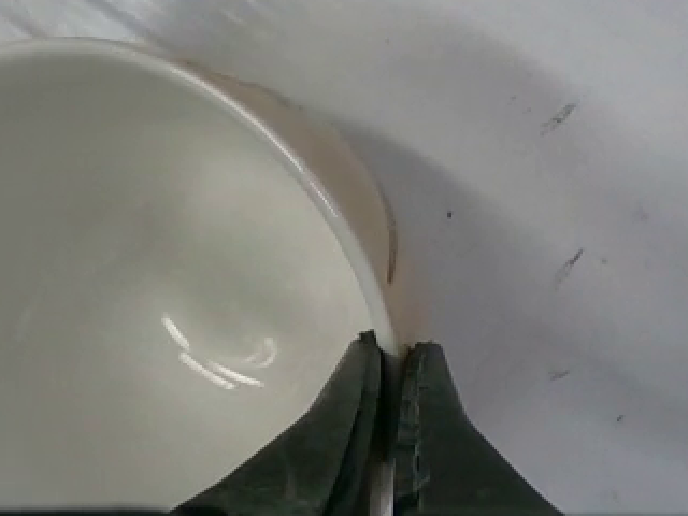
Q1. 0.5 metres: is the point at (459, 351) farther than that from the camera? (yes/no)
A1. No.

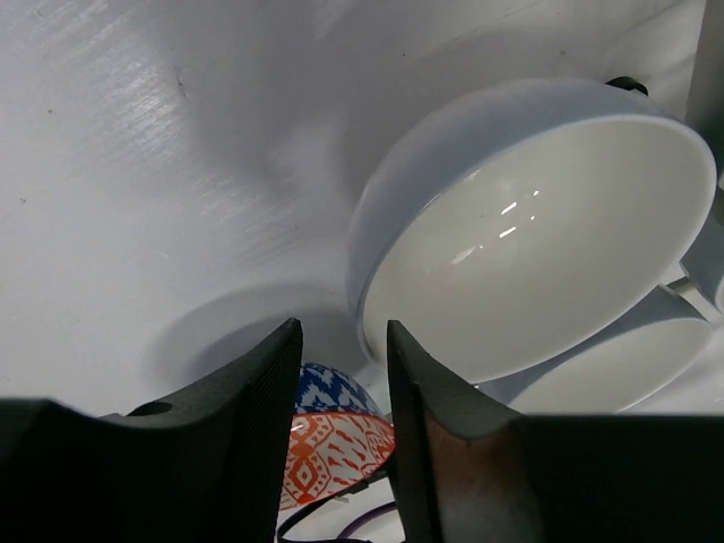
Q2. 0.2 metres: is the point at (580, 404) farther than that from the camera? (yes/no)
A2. Yes.

